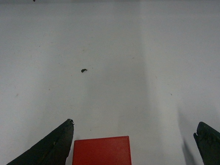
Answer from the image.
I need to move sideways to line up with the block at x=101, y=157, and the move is 20 millimetres to the left.
